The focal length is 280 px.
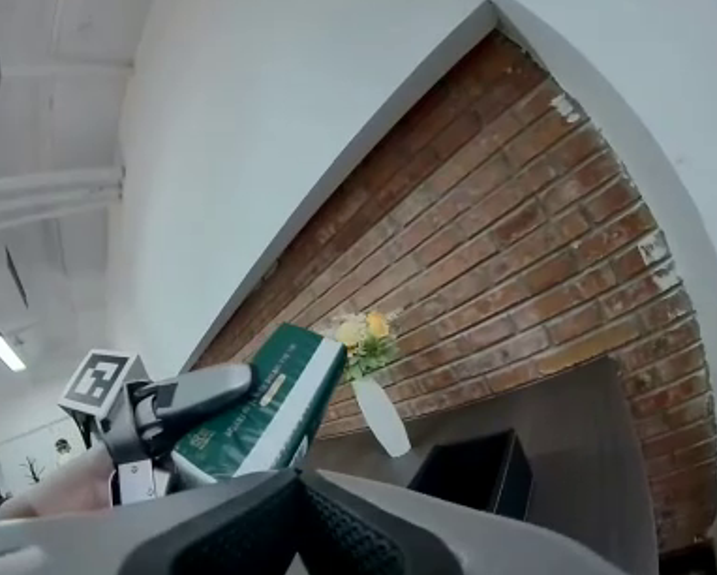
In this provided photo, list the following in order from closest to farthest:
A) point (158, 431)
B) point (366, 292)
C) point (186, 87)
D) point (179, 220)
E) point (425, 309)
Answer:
1. point (158, 431)
2. point (425, 309)
3. point (366, 292)
4. point (186, 87)
5. point (179, 220)

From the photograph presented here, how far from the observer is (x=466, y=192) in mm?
624

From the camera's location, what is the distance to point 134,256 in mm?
1621

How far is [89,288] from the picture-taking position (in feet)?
7.739

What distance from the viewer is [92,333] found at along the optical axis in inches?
117.32

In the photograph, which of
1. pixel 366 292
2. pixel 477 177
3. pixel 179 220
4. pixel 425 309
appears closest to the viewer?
pixel 477 177

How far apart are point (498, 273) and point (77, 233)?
119.54 inches

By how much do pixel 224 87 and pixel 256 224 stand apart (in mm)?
494

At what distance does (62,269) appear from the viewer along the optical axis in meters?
1.927

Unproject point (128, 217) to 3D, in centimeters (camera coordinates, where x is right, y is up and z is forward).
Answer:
(-153.6, 54.9, 156.7)

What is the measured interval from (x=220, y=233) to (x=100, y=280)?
2.798 meters

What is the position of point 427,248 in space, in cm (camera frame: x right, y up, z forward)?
(16.4, 9.3, 69.7)

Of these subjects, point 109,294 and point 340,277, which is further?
point 109,294

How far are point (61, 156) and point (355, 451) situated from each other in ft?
8.428

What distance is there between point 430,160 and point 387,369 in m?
0.557

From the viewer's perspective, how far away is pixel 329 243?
852 mm

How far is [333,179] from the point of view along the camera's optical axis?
70.1 cm

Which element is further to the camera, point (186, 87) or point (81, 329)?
point (81, 329)

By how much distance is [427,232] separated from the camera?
0.691m

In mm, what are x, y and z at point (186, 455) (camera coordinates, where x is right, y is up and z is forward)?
(-107, -106, 139)

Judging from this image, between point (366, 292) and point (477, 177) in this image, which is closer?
point (477, 177)

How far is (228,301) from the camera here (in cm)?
100.7

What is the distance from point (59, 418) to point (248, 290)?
446.6 cm
